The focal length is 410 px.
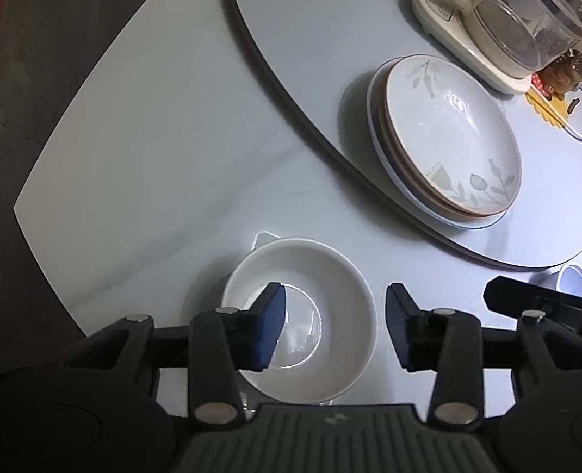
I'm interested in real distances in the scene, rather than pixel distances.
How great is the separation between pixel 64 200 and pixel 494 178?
41.8 cm

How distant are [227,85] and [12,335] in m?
0.93

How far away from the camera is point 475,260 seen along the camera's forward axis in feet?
1.38

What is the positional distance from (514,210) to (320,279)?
0.931 ft

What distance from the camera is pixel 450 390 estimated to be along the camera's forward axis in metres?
0.07

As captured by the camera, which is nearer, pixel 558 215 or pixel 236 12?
pixel 236 12

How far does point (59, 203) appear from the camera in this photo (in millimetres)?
280

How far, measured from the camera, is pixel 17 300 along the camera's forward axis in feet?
2.95

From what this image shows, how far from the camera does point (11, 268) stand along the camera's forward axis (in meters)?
0.91

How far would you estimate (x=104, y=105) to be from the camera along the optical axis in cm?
31.7

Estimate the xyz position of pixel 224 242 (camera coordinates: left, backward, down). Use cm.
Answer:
(5.4, -32.8, 0.5)

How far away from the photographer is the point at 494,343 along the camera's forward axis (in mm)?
93

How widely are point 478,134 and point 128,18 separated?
1324mm

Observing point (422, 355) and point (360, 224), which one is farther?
point (360, 224)

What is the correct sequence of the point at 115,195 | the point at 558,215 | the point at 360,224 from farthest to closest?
the point at 558,215
the point at 360,224
the point at 115,195

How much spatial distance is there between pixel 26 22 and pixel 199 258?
1385 millimetres

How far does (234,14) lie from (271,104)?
12.7 centimetres

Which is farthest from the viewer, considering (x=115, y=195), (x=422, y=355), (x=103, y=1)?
(x=103, y=1)

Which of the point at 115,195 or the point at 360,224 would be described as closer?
the point at 115,195

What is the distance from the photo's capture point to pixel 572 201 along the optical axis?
1.713 feet

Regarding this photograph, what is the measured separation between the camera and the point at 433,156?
38.5 centimetres

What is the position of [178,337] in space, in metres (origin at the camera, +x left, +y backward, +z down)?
(0.029, -0.099, 0.026)

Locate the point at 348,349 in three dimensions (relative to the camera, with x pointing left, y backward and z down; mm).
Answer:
(-43, -307, 88)
